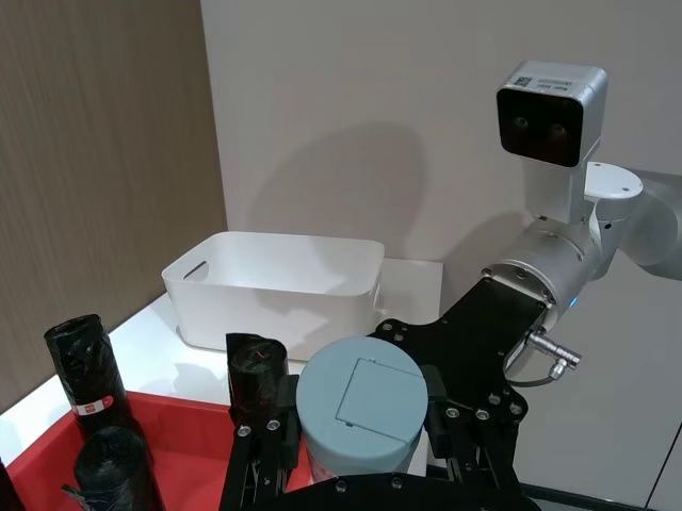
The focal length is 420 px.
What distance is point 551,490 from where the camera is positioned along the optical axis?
1025 mm

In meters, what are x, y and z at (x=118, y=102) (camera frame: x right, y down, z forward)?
(-0.341, -0.224, 0.633)

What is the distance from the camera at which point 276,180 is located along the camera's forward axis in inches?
35.43

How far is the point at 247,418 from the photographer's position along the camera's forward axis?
33.1 cm

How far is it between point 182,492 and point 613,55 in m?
0.84

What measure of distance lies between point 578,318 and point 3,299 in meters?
0.95

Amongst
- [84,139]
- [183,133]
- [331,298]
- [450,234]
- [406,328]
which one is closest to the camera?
[406,328]

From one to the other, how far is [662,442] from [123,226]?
116.0cm

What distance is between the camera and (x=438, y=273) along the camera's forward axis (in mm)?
839

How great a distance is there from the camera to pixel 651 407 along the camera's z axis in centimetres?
87.5

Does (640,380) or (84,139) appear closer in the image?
(84,139)

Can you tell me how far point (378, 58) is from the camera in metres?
0.76

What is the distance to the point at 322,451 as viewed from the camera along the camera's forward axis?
0.16 meters

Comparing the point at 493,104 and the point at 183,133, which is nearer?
the point at 493,104

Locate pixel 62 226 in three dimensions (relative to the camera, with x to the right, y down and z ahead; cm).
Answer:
(-37.5, -3.2, 55.7)

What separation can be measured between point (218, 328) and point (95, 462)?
34.4 cm

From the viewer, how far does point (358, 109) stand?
0.80 metres
